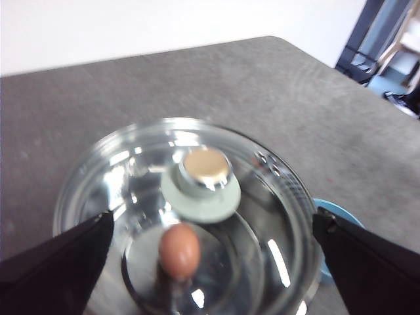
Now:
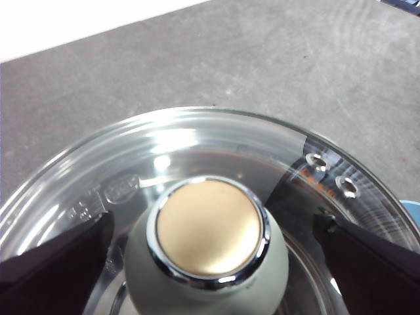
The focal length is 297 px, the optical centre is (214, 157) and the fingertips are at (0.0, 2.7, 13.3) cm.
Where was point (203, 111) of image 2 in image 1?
[197, 123]
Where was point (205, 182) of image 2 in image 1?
[205, 151]
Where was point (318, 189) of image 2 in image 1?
[261, 175]
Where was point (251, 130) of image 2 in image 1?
[225, 138]
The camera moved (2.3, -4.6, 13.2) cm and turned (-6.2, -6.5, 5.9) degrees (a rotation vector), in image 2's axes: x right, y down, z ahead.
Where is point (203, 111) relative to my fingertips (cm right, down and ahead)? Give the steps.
In image 1: (197, 123)
Lens distortion: small
With the camera's turn undone = (197, 123) rotated by (6.2, 6.5, -5.9) degrees = (226, 90)
Parallax in x = 226 − 203 = 23 px
Pixels from centre = 226 − 214 = 12 px
Depth = (focal length × move right − pixels from centre × move ahead) ÷ parallax = (297 × 2.3 − 12 × 13.2) ÷ 23 = (683.1 − 158.4) ÷ 23 = 524.7 ÷ 23 = 22.8 cm
Right of the camera = (x − centre x) × depth ÷ focal length = (203 − 214) × 22.8 ÷ 297 = -0.8 cm
Down from the camera = (y − centre y) × depth ÷ focal length = (111 − 157) × 22.8 ÷ 297 = -3.5 cm
From the fingertips = (right, down, depth) − fingertips = (-0.8, -3.5, 22.8) − (0.0, 2.7, 13.3) = (-0.8, -6.2, 9.5) cm
Would the fingertips close on that exact spot? no
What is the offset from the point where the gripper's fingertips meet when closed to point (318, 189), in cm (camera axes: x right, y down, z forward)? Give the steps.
In image 1: (261, 175)
Lens distortion: small
With the camera's turn undone = (261, 175) rotated by (6.2, 6.5, -5.9) degrees = (296, 136)
Parallax in y = 136 − 189 = -53 px
Pixels from centre = 136 − 157 = -21 px
Depth = (focal length × move down − pixels from centre × move ahead) ÷ parallax = (297 × (-4.6) − (-21) × 13.2) ÷ (-53) = (-1366.2 − (-277.2)) ÷ (-53) = -1089 ÷ (-53) = 20.5 cm
Right of the camera = (x − centre x) × depth ÷ focal length = (318 − 214) × 20.5 ÷ 297 = 7.2 cm
Down from the camera = (y − centre y) × depth ÷ focal length = (189 − 157) × 20.5 ÷ 297 = 2.2 cm
From the fingertips = (right, down, depth) − fingertips = (7.2, 2.2, 20.5) − (0.0, 2.7, 13.3) = (7.2, -0.5, 7.2) cm
Would the fingertips close on that exact spot? no
